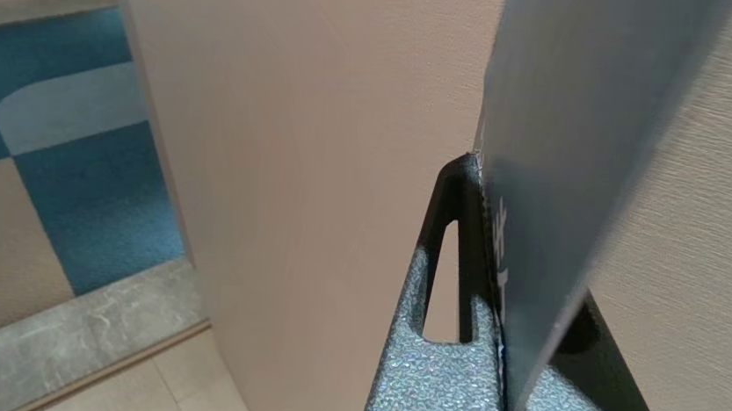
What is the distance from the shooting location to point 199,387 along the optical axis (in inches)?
45.23

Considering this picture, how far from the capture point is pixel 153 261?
4.677 feet

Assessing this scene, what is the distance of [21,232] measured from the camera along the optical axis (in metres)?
1.50

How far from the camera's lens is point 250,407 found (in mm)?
1060

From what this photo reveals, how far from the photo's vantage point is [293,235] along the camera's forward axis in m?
0.45

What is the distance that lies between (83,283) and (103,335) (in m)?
0.19

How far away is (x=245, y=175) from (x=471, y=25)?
0.37 meters

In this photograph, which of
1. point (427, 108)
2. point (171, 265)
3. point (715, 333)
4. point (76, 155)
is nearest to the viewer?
point (715, 333)

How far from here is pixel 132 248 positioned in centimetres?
145.8

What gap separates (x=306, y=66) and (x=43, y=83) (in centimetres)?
209.0

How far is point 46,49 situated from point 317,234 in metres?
2.31

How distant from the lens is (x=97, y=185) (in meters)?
1.65

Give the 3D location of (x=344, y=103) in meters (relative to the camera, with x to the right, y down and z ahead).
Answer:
(-0.011, -0.052, 0.288)

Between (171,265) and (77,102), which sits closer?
(171,265)

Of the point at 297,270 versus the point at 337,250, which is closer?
the point at 337,250

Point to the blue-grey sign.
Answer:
(593, 89)

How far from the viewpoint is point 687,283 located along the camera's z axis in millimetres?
136

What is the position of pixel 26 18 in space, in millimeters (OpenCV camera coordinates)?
(-1389, -775, 2487)
